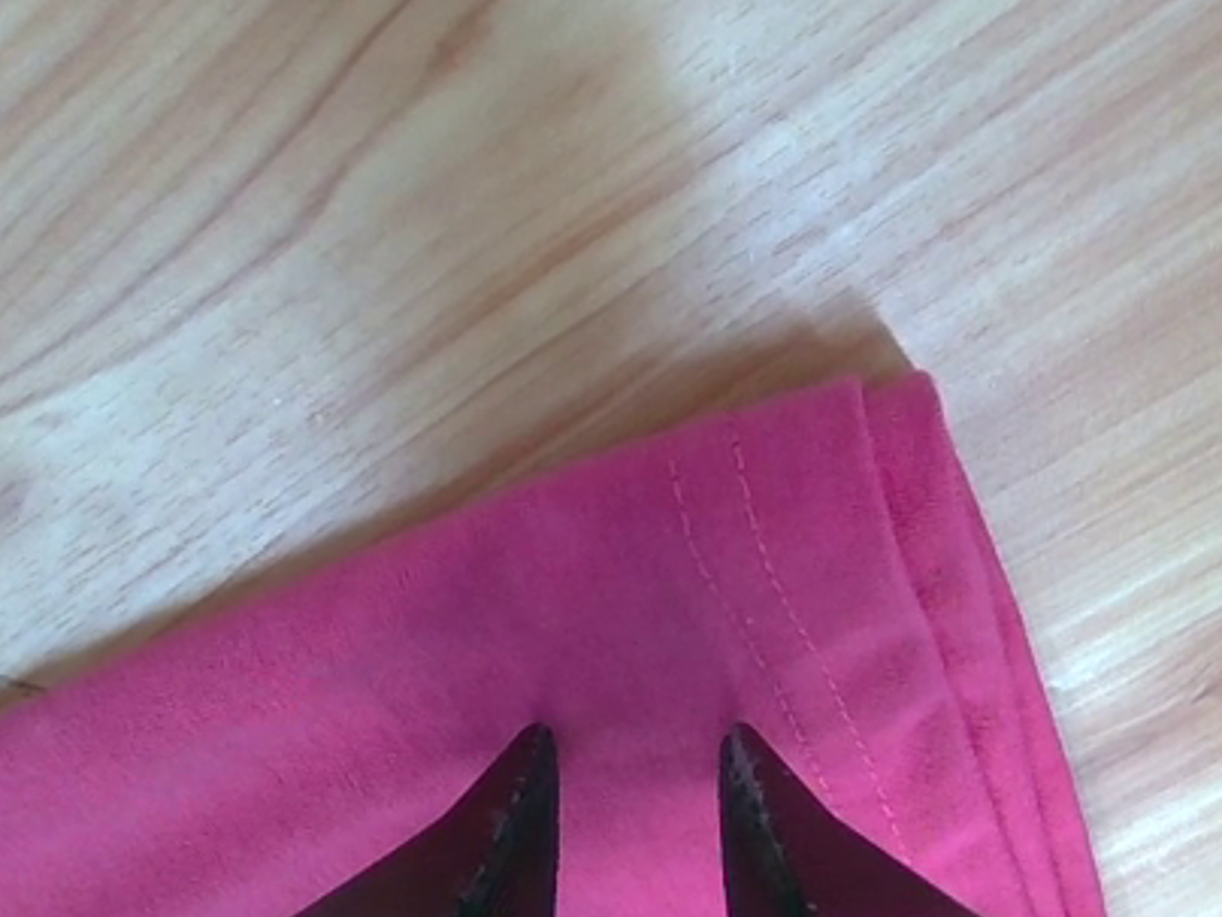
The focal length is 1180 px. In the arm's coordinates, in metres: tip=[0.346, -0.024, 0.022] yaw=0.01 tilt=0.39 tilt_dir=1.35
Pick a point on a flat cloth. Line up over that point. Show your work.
Flat cloth: pixel (694, 606)
Going straight down, the gripper lands at: (640, 757)
Offset right in the picture ~ 0.006 m
Offset up in the picture ~ 0.023 m
Picture right, in the arm's axes = (cos(yaw), sin(yaw)) = (cos(0.01), sin(0.01)) = (1.000, 0.010)
Picture up, in the arm's axes = (-sin(yaw), cos(yaw)) = (-0.010, 1.000)
Move = offset right * picture right + offset up * picture up = 0.006 * (1.000, 0.010) + 0.023 * (-0.010, 1.000) = (0.006, 0.023) m
New position = tip + move = (0.346, -0.024) + (0.006, 0.023) = (0.352, -0.001) m
Distance to move = sqrt(0.006**2 + 0.023**2) = 0.024 m
Lined up before the move (within 0.02 m)? 0.024 >= 0.02, so no
